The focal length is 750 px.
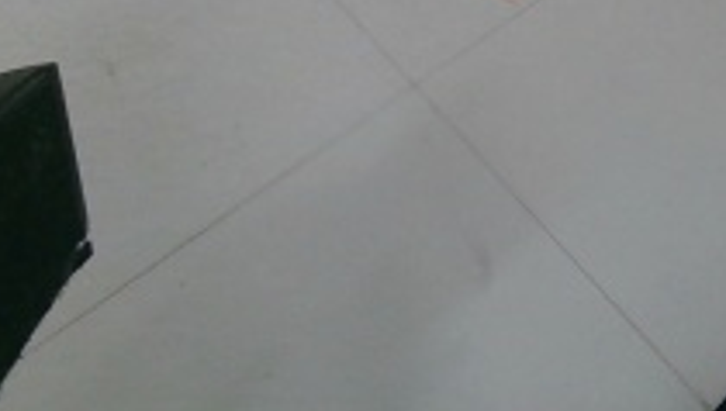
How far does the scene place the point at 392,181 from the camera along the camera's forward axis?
7.41 inches

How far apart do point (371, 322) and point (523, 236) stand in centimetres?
4.4

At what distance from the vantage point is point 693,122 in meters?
0.204

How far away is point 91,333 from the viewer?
0.551 feet

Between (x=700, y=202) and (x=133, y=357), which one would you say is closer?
(x=133, y=357)

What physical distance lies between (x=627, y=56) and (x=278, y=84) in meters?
0.099

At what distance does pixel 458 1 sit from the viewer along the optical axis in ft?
0.690

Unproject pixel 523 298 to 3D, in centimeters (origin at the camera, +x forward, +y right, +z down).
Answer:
(18.1, 3.9, 2.2)

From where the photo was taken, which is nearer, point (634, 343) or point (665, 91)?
point (634, 343)

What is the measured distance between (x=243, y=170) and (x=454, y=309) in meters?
0.061

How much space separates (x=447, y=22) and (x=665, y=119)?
0.066 meters

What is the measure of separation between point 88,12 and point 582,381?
155 millimetres

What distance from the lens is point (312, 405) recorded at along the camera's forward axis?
0.167 meters

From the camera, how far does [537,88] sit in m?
0.202

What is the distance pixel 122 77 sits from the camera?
191 mm

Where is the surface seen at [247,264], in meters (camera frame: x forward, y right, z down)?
(0.177, -0.027, 0.014)

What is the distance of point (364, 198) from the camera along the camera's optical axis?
0.609 ft

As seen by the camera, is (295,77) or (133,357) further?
(295,77)

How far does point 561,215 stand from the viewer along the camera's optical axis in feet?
0.622

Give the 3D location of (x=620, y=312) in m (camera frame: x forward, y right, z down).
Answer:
(0.182, 0.063, 0.026)
